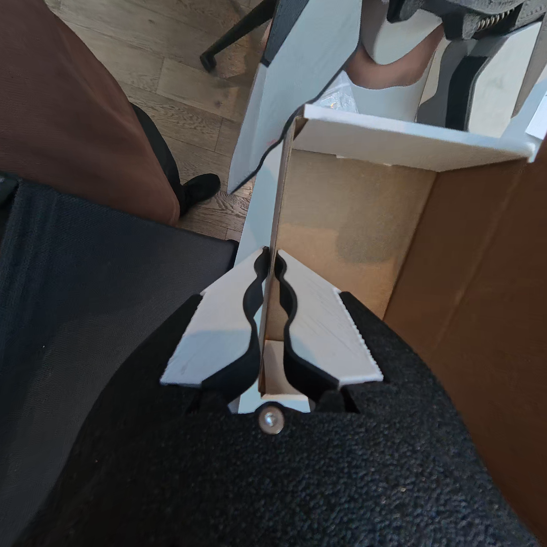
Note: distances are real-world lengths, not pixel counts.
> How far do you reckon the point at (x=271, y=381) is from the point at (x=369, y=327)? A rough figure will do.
10 centimeters
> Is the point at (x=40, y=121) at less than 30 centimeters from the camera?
Yes
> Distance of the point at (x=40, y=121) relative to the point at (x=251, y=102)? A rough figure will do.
15 centimeters
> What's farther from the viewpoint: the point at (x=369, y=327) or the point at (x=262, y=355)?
The point at (x=262, y=355)
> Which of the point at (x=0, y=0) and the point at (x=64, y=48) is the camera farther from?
The point at (x=64, y=48)
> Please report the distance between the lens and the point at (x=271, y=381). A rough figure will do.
15 centimeters
